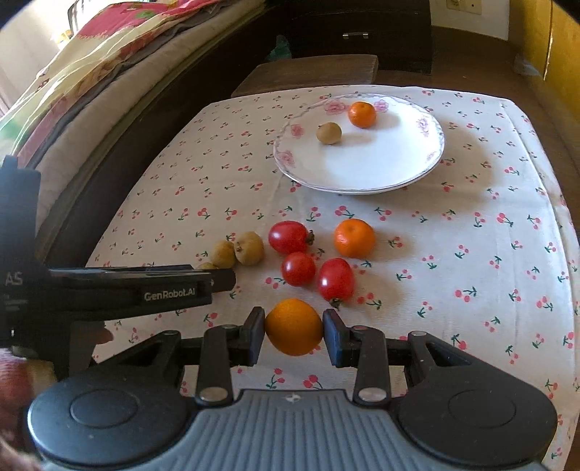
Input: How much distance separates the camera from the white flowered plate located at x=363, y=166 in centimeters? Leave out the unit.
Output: 27.0
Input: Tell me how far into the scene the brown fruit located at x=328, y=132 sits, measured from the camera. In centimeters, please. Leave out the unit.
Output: 28.8
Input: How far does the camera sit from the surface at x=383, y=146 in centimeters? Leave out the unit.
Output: 27.9
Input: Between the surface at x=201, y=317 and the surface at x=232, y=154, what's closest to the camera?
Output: surface at x=201, y=317
